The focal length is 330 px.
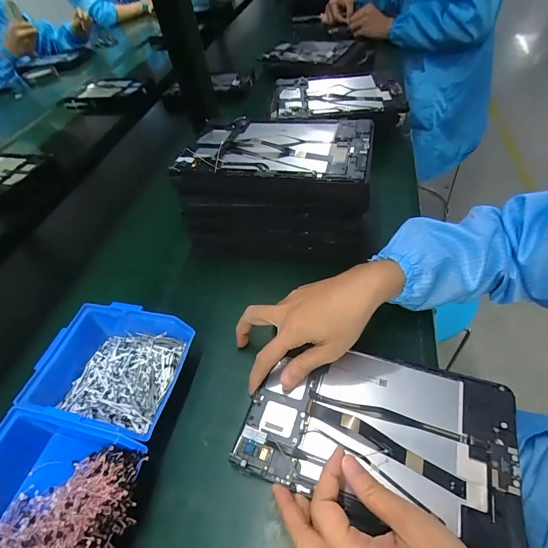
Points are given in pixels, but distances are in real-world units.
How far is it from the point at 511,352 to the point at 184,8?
1159 millimetres

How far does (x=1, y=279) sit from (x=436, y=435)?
1.09 m

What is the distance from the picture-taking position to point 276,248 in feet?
1.56

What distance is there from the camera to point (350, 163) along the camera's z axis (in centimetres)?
38.3

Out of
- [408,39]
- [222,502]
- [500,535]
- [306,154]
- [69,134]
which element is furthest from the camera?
[69,134]

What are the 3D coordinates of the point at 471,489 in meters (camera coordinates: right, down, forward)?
(0.165, 0.180, 0.277)

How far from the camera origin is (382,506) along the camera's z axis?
0.23 m

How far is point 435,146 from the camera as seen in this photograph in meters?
1.05

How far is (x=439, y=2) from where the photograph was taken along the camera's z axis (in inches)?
32.40

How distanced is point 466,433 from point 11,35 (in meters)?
1.63

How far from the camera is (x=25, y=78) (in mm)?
1260

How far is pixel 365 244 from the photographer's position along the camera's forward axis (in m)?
0.45

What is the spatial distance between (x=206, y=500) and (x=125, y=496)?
0.245ft

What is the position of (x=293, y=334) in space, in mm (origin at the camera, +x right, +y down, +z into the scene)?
(20, 60, 332)

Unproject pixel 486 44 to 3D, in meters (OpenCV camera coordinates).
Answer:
(0.541, -0.582, 0.846)

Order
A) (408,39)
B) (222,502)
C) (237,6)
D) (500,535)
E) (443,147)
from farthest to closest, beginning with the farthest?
(237,6), (443,147), (408,39), (222,502), (500,535)

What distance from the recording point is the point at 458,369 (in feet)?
3.50

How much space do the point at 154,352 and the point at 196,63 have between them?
0.46 m

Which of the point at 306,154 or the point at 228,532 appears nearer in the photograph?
the point at 228,532

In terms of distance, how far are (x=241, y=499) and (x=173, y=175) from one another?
1.188 ft

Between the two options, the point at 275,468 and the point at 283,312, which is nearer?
the point at 275,468

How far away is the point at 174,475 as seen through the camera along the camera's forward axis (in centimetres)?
32.2

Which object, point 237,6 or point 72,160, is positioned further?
point 237,6
